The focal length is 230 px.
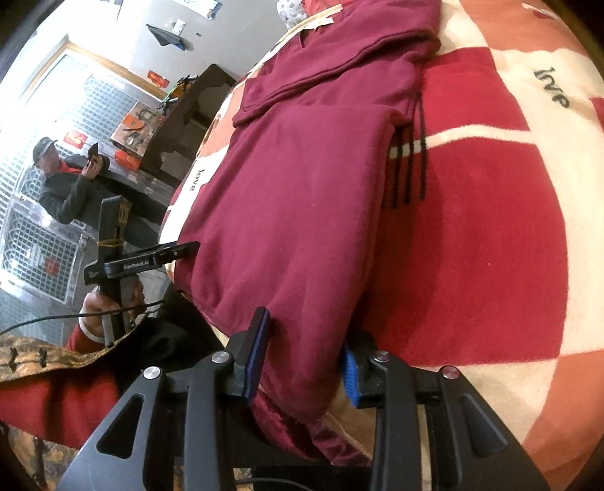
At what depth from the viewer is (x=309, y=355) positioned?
0.10 meters

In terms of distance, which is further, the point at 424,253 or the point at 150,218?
the point at 150,218

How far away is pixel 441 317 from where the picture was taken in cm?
9.2

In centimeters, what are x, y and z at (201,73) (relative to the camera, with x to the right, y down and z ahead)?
(-93.8, -165.5, 151.1)

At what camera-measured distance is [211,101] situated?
1.81 m

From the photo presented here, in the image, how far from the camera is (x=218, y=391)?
6.5 centimetres

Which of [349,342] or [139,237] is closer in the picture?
[349,342]

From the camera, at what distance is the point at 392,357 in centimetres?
8.0

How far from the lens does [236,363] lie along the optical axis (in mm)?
80

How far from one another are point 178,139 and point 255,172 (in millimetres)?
1600

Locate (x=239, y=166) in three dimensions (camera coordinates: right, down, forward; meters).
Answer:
(-0.091, -0.126, 0.312)

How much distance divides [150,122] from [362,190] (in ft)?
7.93

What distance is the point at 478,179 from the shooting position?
0.10m

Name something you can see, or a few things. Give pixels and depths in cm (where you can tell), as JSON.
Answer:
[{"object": "seated person", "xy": [63, 181]}, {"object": "blanket", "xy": [490, 226], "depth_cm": 8.5}]

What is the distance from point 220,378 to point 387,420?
5.9 cm

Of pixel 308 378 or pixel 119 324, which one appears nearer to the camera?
pixel 308 378

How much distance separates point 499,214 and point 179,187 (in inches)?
23.80

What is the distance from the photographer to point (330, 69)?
0.23 metres
